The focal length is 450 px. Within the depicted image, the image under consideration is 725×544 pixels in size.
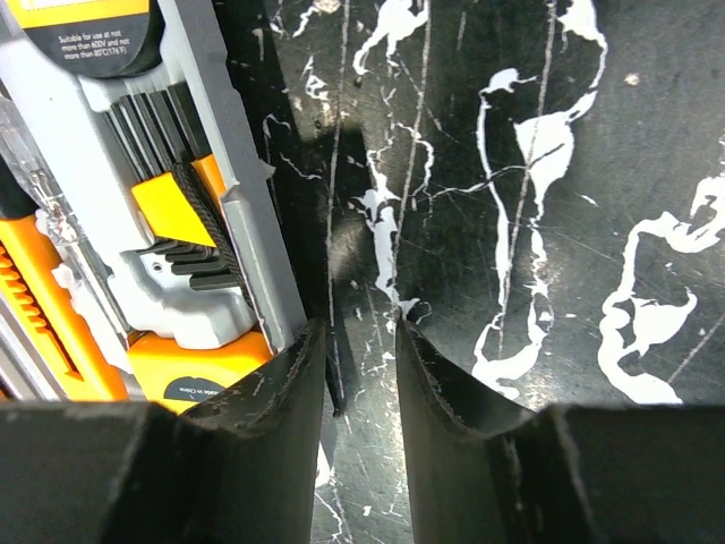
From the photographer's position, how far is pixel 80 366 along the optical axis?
16.8cm

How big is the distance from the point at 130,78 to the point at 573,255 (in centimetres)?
13.0

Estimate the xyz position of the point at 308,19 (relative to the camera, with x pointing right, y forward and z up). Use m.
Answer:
(-0.015, 0.111, 0.065)

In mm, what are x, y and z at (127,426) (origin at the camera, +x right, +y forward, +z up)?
(-18, 33, -11)

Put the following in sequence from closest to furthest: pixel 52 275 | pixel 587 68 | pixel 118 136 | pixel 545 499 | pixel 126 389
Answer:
1. pixel 545 499
2. pixel 587 68
3. pixel 118 136
4. pixel 52 275
5. pixel 126 389

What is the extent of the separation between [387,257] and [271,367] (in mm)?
55

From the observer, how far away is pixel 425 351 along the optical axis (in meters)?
0.11

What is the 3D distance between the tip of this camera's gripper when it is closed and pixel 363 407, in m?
0.04

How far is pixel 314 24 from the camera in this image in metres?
0.11

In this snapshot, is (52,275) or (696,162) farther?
(52,275)

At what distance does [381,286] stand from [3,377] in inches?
6.65

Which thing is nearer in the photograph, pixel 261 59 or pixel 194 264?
pixel 261 59

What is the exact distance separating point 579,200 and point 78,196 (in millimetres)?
143

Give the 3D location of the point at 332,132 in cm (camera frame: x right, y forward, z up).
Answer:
(-1.0, 12.4, 4.1)

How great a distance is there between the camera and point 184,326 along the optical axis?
0.474 ft

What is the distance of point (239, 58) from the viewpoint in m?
0.12

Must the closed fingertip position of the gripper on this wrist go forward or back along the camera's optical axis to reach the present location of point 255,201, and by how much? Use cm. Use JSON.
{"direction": "back", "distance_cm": 2.9}

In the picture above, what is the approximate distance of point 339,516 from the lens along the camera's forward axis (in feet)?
0.72

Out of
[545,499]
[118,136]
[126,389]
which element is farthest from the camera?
[126,389]

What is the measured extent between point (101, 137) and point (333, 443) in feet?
0.44

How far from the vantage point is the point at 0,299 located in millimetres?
162

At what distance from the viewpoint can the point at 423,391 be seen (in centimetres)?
8.7

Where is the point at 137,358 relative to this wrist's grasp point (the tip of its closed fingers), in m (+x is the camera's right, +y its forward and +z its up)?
(-0.079, 0.006, -0.009)

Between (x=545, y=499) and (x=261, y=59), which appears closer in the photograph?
(x=545, y=499)

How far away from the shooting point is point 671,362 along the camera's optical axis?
13.3cm

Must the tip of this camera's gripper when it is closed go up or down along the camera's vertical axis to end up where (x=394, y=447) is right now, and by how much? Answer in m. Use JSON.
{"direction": "down", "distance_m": 0.051}

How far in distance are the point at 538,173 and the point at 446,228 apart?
29 mm
